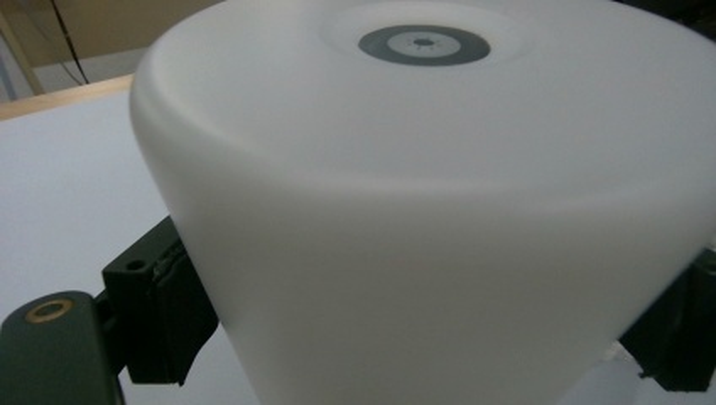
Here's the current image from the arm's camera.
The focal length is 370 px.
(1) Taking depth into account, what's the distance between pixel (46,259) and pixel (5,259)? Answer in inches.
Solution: 0.8 inches
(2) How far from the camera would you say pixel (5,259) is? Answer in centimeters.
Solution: 20.5 centimeters
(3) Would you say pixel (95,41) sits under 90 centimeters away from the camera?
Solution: no
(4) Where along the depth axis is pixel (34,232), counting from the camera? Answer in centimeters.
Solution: 22.1 centimeters
